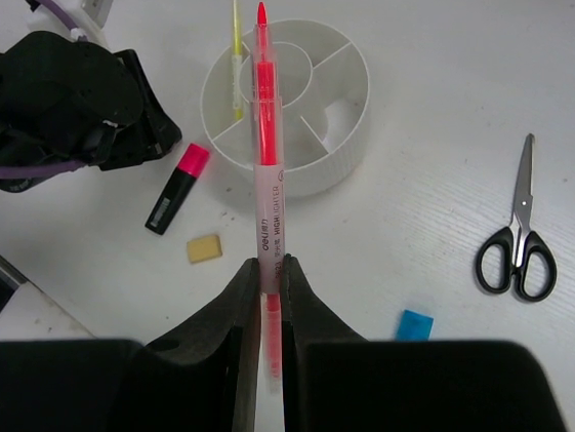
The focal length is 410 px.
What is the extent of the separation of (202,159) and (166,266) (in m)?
0.120

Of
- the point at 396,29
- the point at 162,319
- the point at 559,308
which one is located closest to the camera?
the point at 559,308

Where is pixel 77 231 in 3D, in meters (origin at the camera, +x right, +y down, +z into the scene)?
(-0.241, 0.018, 0.462)

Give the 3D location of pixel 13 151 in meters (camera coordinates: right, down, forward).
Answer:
(-0.167, -0.039, 0.244)

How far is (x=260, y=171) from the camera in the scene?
0.123 metres

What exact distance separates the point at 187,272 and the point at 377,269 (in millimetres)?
193

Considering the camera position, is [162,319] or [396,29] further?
[396,29]

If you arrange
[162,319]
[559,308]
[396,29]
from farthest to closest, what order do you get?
[396,29]
[162,319]
[559,308]

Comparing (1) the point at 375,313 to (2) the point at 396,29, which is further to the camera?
(2) the point at 396,29

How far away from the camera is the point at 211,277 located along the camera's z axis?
413 millimetres

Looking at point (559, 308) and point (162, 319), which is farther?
point (162, 319)

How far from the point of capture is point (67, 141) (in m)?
0.253

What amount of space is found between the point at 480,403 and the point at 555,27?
19.63 inches

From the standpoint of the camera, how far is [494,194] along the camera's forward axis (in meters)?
0.376

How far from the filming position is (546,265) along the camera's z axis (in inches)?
13.72

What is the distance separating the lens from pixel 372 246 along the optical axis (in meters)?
0.387

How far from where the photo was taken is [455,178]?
1.270 ft

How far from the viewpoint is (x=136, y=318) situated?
1.375 feet

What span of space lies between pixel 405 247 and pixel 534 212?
11.9cm

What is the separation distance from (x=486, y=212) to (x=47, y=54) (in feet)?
1.185

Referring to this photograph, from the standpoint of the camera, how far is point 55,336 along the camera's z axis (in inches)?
17.01

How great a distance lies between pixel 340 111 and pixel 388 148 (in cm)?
6.1

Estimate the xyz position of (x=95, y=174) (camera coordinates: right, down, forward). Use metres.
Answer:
(-0.227, -0.048, 0.477)
